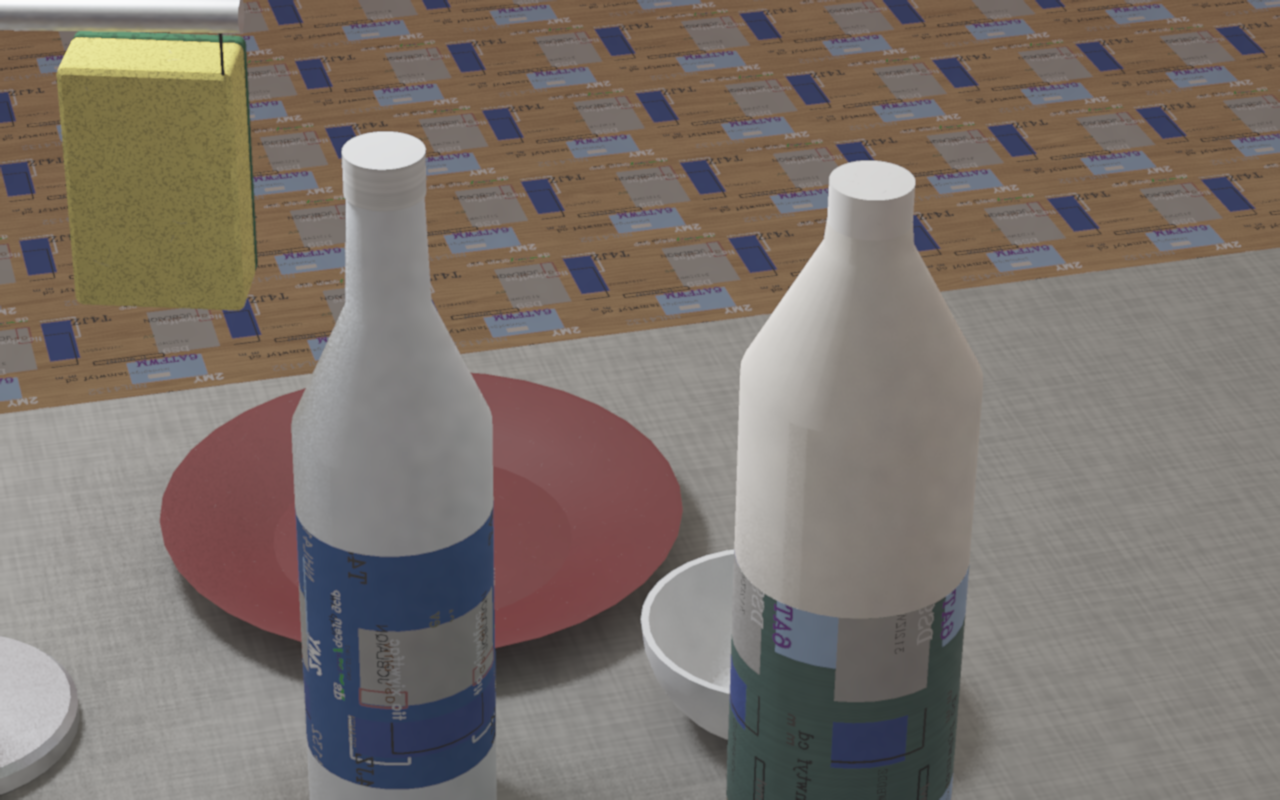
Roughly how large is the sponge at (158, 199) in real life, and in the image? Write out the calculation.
True size ≈ 10.6 cm
Edge pixels: (150, 33), (164, 307)
Size in the image = √((164 − 150)² + (307 − 33)²) = 274 px
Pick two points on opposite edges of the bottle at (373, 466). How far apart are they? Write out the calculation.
True size ≈ 7.5 cm
Edge pixels: (293, 468), (492, 465)
Size in the image = √((492 − 293)² + (468 − 465)²) = 199 px
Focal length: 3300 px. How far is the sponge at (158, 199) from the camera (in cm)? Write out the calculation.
Depth = focal length × true size / size in the image = 3300 × 10.6 / 274 = 127.7 cm
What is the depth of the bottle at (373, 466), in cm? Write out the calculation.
Depth = focal length × true size / size in the image = 3300 × 7.5 / 199 = 124.4 cm
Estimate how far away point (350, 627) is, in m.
1.260
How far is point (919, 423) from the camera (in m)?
1.163
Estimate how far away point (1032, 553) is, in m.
1.517
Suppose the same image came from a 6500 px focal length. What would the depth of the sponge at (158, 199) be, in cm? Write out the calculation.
Depth = focal length × true size / size in the image = 6500 × 10.6 / 274 = 251.5 cm
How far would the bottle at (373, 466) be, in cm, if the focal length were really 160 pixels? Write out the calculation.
Depth = focal length × true size / size in the image = 160 × 7.5 / 199 = 6.0 cm
